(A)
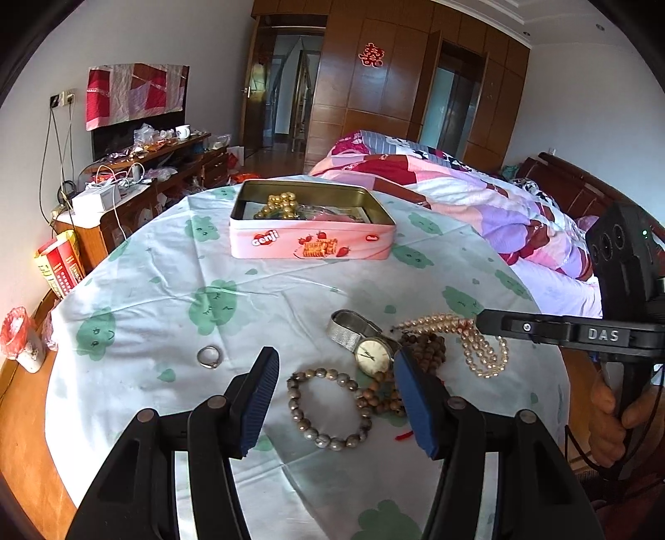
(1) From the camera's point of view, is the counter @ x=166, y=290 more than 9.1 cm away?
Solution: yes
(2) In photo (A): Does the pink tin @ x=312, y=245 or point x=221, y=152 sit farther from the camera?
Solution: point x=221, y=152
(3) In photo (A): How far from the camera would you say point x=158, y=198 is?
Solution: approx. 117.4 cm
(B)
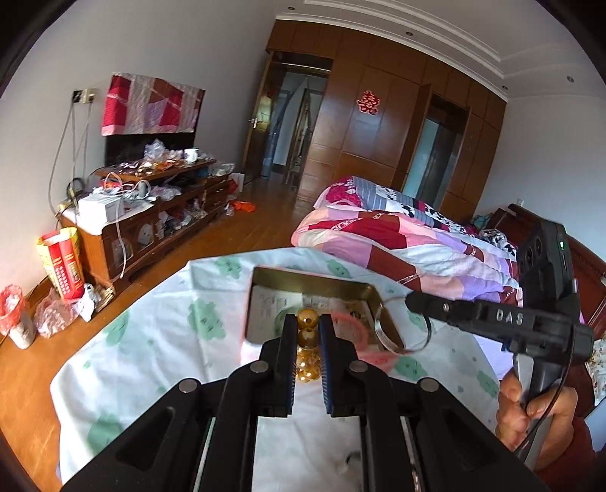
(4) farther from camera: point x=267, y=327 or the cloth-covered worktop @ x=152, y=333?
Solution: point x=267, y=327
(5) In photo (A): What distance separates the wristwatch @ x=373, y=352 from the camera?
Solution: approx. 18.1 cm
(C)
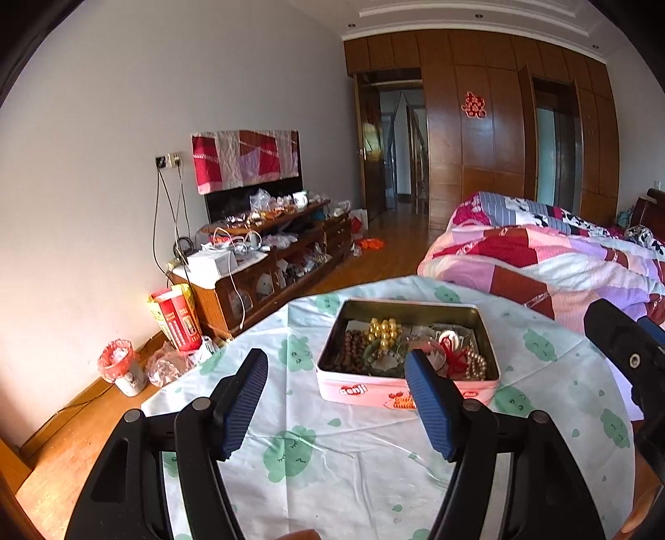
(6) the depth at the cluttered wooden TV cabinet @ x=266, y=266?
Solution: approx. 138.9 cm
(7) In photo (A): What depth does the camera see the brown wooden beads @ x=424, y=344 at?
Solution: approx. 19.9 cm
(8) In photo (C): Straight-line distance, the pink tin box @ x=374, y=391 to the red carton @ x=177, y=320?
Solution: approx. 124.2 cm
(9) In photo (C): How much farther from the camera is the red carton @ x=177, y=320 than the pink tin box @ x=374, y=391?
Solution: approx. 89.2 cm
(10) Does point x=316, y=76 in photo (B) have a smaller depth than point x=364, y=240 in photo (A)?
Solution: no
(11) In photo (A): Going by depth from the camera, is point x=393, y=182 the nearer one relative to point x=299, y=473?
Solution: no
